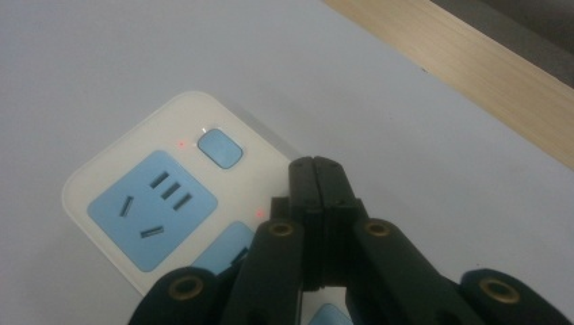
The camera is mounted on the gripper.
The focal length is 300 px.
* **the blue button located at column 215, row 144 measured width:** 0.01 meters
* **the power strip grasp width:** 0.07 meters
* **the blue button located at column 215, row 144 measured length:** 0.02 meters
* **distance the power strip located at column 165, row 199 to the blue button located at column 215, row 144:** 0.03 meters
